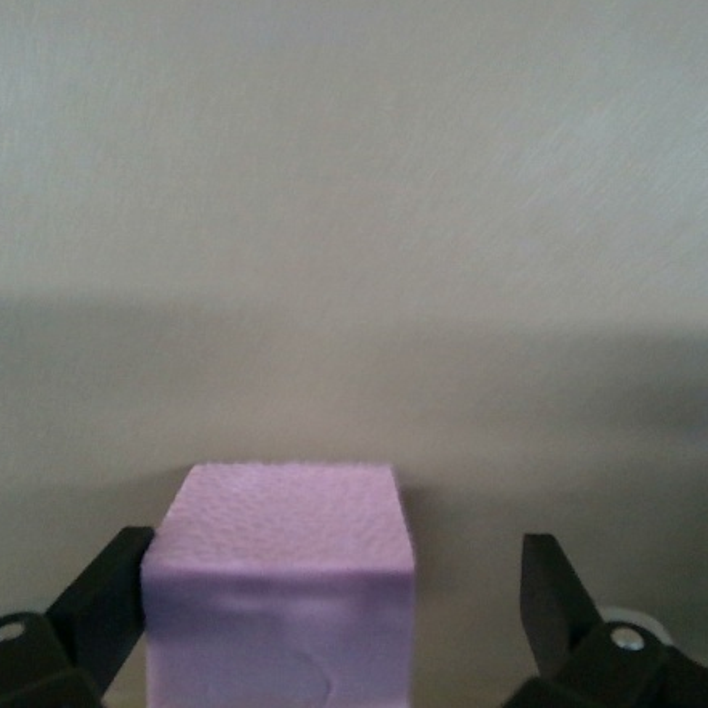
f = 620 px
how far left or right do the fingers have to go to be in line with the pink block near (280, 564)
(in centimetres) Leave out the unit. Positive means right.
-1.1
